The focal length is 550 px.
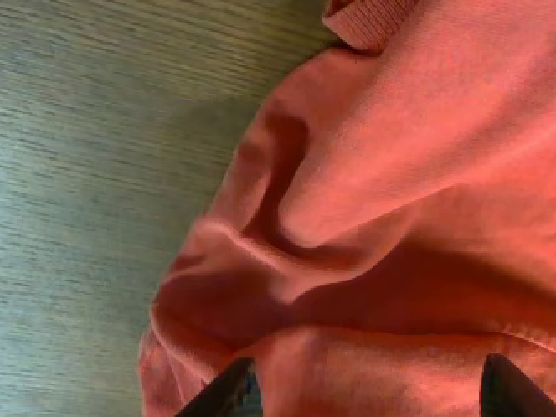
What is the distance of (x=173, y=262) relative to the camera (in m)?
0.191

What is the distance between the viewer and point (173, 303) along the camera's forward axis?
191 mm

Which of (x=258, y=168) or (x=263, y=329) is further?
(x=263, y=329)

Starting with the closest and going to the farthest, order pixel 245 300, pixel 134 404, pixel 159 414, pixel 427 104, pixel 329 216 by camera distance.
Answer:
1. pixel 427 104
2. pixel 329 216
3. pixel 245 300
4. pixel 159 414
5. pixel 134 404

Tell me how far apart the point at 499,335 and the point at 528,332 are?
1.1cm

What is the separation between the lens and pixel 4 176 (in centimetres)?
18.5

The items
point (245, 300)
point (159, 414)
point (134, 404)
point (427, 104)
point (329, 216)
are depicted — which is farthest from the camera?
point (134, 404)

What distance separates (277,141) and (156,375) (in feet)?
0.342

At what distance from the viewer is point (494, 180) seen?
0.166 m

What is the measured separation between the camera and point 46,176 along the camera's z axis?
0.184m

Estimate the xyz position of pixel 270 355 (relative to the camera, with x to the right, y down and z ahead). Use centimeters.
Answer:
(-0.2, 5.0, 18.9)

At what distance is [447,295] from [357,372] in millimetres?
41

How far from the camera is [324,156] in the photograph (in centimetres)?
15.3

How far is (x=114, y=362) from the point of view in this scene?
0.747 ft

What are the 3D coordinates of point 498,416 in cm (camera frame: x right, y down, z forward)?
(3.3, 3.1, 7.8)

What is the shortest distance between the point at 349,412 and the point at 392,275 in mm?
51

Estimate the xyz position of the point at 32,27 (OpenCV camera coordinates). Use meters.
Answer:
(-0.065, -0.049, 0.159)

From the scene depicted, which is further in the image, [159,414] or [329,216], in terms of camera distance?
[159,414]

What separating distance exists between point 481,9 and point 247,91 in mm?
70

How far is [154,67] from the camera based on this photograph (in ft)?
0.529

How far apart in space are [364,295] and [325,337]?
0.76 inches

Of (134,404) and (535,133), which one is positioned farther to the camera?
(134,404)

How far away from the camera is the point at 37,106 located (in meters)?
0.171
